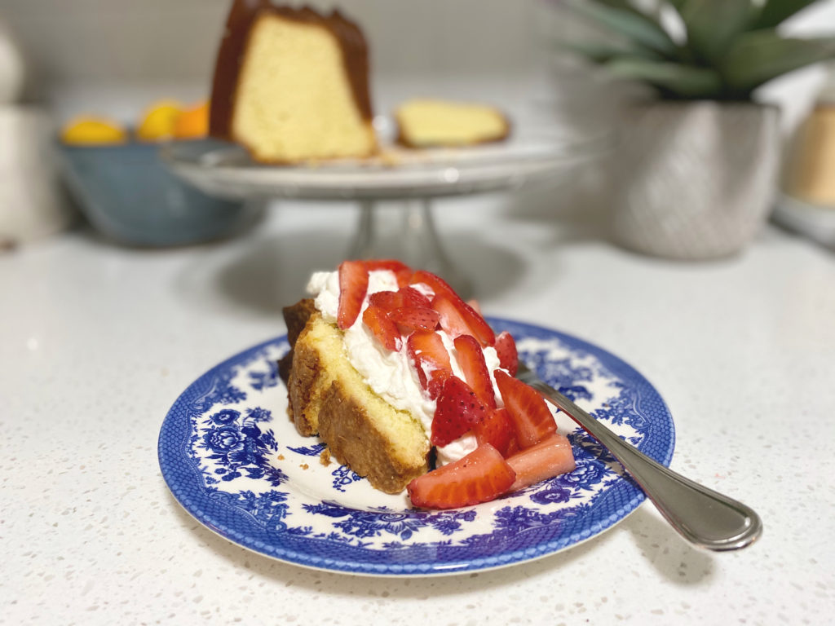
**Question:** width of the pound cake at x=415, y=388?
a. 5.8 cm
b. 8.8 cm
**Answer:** b

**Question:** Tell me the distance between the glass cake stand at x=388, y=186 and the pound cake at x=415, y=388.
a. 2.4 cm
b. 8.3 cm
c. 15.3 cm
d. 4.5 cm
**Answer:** c

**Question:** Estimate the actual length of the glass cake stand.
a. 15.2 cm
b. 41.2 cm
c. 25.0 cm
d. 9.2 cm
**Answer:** c

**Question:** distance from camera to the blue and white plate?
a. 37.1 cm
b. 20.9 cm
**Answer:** a

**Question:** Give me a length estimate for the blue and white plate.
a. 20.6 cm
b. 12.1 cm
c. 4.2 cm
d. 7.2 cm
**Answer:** a

